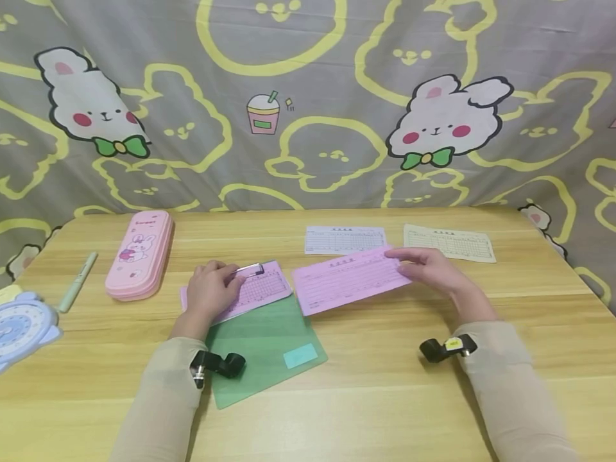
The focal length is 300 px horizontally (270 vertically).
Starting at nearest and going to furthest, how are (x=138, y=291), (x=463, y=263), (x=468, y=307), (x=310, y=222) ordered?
(x=468, y=307) < (x=138, y=291) < (x=463, y=263) < (x=310, y=222)

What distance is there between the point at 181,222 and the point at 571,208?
0.775m

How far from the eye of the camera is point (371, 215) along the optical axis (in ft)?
2.170

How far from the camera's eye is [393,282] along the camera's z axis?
45.0 centimetres

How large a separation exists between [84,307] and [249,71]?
1.620 ft

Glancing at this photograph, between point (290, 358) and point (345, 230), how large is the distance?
1.000ft

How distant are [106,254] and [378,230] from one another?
21.47 inches

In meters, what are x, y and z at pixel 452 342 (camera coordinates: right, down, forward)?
(0.182, 0.156, 0.367)

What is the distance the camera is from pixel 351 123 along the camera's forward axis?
528 millimetres

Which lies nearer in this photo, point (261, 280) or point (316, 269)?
point (316, 269)

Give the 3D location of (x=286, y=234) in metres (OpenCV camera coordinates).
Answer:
(-0.044, 0.008, 0.626)

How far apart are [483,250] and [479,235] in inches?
1.91

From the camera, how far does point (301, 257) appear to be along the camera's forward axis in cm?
57.6

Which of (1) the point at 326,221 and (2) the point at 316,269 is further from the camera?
(1) the point at 326,221

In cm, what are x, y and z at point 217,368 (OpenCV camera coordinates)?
(-11.6, 19.5, 38.7)

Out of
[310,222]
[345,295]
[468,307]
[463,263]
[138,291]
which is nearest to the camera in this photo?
[468,307]

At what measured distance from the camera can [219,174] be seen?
1.980 ft

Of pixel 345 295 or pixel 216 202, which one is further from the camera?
pixel 216 202

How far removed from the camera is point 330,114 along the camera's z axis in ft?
1.691

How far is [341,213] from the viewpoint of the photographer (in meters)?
0.672

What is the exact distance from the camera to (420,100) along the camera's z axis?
49.6cm

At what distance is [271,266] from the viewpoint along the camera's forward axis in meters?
0.549

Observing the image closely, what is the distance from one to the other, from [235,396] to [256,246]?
0.291 meters
